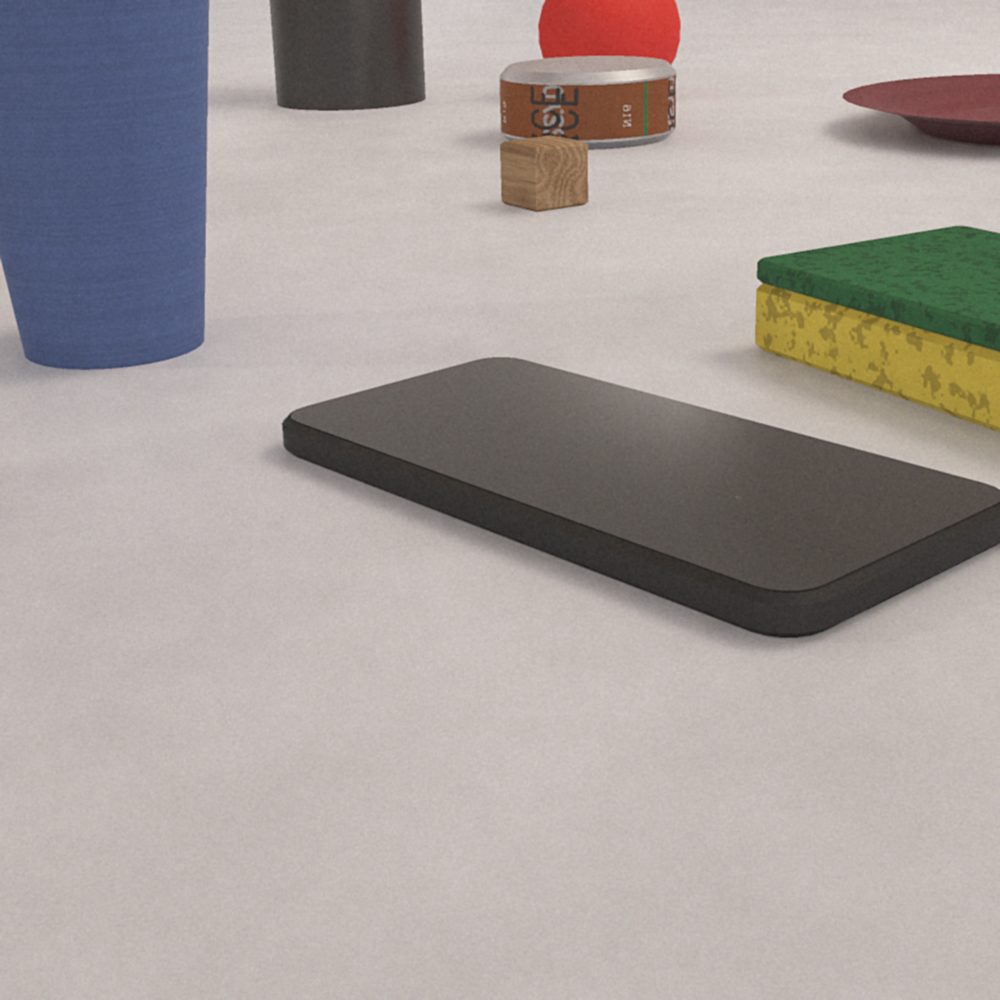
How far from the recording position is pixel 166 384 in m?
0.41

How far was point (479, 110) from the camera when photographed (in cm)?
90.3

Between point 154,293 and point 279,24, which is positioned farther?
point 279,24

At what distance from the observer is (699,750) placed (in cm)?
23.1

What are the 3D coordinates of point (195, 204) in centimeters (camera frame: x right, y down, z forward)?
(-8.0, -7.8, 42.8)

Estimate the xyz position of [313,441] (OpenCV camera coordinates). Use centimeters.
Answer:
(-4.0, -1.2, 34.7)

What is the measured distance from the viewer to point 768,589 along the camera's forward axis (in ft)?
0.86

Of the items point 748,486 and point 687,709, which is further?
point 748,486

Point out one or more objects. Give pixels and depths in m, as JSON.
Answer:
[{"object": "can", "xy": [589, 100], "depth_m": 0.745}, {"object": "cube", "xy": [544, 173], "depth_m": 0.611}]

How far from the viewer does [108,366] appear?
427 millimetres

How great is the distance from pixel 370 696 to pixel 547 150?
0.40 m

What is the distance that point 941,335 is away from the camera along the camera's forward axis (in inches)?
14.47

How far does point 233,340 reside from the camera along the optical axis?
45.1 cm

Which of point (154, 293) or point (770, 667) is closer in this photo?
point (770, 667)

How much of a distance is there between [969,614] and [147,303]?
239 millimetres

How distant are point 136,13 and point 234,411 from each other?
100 mm

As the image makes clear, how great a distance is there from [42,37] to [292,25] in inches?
21.50

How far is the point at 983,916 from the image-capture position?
0.631ft
